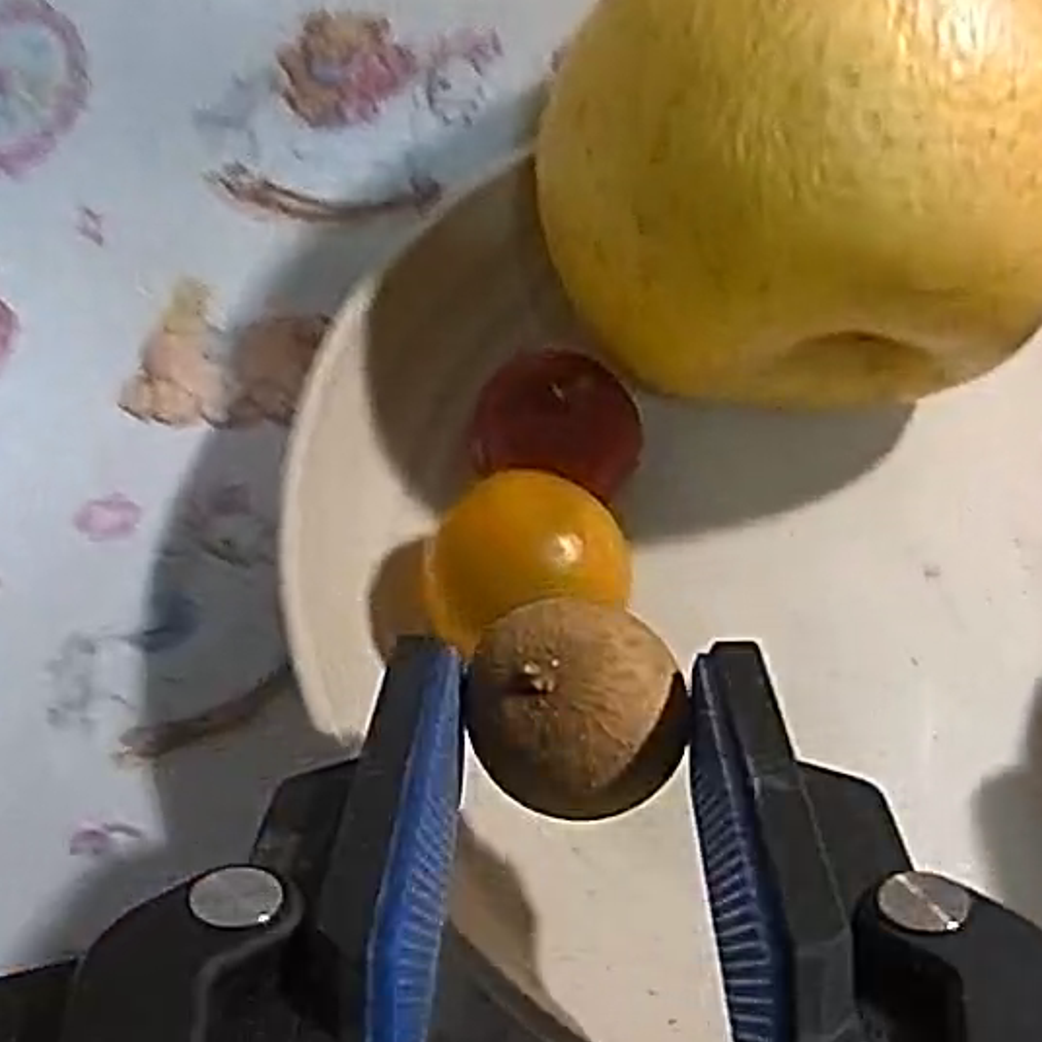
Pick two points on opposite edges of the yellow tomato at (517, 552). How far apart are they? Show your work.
True span ~ 2.7 cm
Edge pixels: (424, 580), (614, 525)
Span in the image = sqrt((614 - 424)**2 + (580 - 525)**2) = 198 px
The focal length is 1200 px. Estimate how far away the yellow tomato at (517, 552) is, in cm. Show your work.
Distance = focal length * true span / span in the image = 1200 * 2.7 / 198 = 16.4 cm
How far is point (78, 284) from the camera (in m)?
0.202
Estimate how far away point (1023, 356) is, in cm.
21.9
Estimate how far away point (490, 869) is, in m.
0.140
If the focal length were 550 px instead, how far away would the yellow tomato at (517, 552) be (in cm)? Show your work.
Distance = focal length * true span / span in the image = 550 * 2.7 / 198 = 7.5 cm
